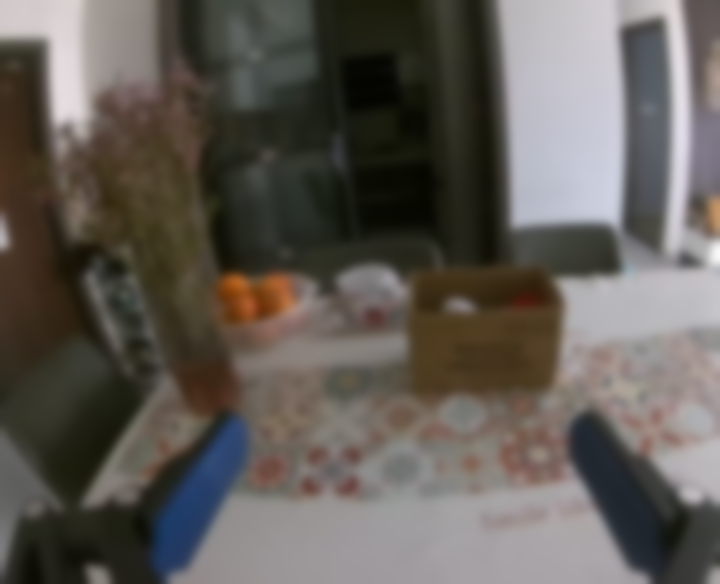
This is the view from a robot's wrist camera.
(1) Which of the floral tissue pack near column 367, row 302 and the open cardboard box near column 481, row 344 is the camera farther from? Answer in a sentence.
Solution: The more distant is the floral tissue pack.
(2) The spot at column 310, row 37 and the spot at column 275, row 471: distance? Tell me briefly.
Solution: approx 173.1 cm
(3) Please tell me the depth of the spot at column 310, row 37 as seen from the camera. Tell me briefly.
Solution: Roughly 149.2 cm.
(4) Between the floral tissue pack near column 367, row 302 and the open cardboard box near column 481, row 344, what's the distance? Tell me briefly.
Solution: Estimated: 31.5 cm.
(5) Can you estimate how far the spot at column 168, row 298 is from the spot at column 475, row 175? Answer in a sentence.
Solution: My estimate is 163.9 cm.
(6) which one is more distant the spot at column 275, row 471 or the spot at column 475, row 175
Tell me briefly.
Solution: Farther: the spot at column 475, row 175
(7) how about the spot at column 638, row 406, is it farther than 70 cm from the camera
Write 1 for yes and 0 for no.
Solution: 0
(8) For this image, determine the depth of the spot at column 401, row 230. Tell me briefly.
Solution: 205.7 cm.
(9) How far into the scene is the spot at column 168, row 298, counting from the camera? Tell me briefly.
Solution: Close to 53.0 cm.
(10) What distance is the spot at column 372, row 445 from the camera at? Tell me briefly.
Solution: 51.9 cm from the camera.
